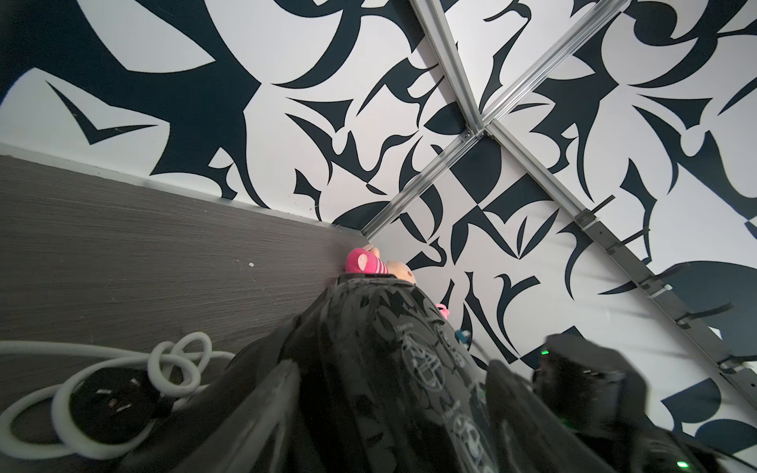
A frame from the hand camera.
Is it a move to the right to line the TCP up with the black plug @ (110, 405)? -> No.
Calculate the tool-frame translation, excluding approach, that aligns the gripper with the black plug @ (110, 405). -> Left by 8 in, down by 4 in.
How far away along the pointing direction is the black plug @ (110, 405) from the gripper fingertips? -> 2 in.
